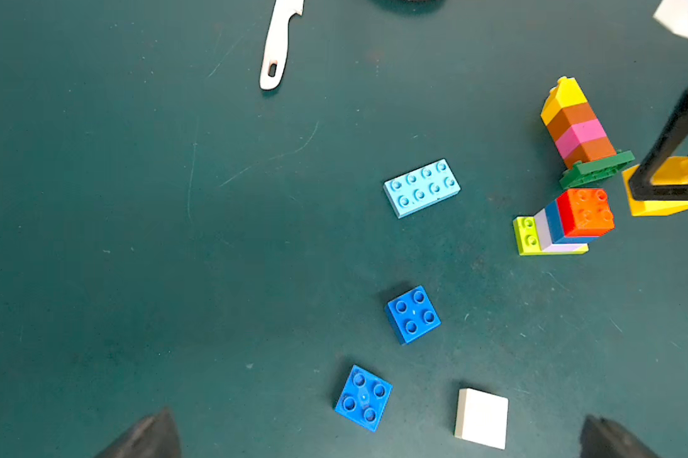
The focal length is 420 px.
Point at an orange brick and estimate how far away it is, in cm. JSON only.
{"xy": [584, 212], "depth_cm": 32.7}
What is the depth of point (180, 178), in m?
0.353
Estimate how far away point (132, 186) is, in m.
0.345
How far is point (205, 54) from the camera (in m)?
0.402
